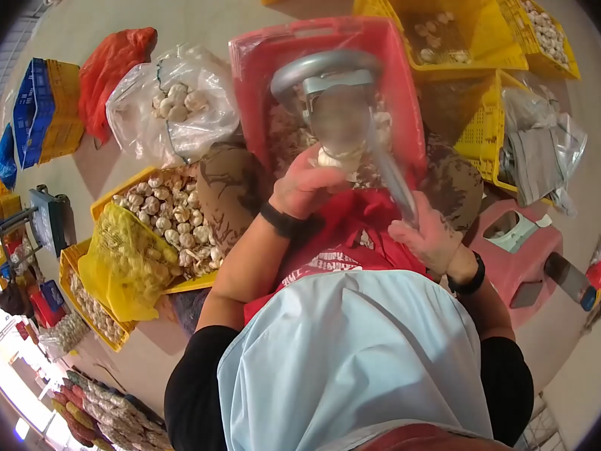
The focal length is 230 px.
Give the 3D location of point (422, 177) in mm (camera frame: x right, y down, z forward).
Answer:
(296, -116, 497)

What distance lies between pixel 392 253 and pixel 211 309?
0.361 m

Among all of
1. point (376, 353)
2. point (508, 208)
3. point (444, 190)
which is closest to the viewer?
point (376, 353)

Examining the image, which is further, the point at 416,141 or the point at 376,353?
the point at 416,141

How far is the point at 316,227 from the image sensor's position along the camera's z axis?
379 millimetres

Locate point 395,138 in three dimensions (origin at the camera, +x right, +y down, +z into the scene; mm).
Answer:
(261, -240, 568)

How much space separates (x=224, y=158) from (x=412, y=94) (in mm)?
440

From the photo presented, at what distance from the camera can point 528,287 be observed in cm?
37.7

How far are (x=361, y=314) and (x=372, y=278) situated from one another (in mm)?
66

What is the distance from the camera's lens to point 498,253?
1.609 feet

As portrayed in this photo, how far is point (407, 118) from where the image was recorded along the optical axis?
0.473 meters

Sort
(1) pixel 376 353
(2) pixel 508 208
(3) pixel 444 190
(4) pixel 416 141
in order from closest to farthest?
(1) pixel 376 353 → (3) pixel 444 190 → (4) pixel 416 141 → (2) pixel 508 208

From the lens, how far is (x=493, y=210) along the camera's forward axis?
567 millimetres

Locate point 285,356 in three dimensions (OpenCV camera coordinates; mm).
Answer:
(-11, 95, 149)

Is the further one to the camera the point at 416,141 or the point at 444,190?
the point at 416,141

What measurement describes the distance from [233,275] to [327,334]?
0.594 feet

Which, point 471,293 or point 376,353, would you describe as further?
point 471,293

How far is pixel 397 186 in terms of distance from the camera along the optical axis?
0.857 ft

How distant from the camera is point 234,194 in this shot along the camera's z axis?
334 millimetres

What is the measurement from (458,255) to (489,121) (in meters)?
0.542

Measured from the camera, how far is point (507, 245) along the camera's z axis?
463 millimetres

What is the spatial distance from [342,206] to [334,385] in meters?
0.379

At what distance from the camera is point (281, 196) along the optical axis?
0.300m
